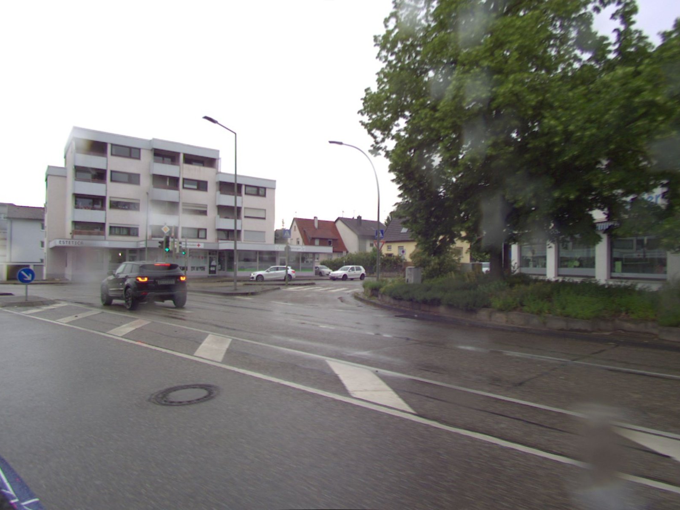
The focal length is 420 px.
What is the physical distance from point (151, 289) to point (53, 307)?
206 inches

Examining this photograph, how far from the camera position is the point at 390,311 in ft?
50.6

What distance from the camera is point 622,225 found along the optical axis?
11.5m

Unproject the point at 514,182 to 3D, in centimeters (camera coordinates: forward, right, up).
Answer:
(1216, 496, 202)

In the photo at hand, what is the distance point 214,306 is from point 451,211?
32.1 ft

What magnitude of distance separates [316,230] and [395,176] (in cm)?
6555

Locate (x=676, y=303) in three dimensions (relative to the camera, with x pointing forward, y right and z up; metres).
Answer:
(9.30, 7.25, -1.02)

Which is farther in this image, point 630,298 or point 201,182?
point 201,182

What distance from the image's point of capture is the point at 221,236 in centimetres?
5189

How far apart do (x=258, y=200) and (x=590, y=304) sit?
46.4m

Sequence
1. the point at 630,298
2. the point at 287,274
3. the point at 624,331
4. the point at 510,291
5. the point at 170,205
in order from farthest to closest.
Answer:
the point at 170,205, the point at 287,274, the point at 510,291, the point at 630,298, the point at 624,331

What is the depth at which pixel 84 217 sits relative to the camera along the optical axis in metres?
42.9

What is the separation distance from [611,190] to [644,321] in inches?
115

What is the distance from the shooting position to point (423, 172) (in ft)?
44.4

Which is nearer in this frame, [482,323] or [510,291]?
[482,323]

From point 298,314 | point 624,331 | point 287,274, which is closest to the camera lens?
point 624,331

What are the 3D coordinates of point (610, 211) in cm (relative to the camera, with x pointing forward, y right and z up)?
(1101, 691, 110)

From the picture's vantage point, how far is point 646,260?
2058cm

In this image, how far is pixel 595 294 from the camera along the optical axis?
36.7 feet

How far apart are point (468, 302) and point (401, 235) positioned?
4633 centimetres

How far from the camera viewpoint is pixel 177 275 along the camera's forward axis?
14003 millimetres

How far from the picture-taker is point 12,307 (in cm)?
1527

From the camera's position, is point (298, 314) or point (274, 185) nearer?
point (298, 314)
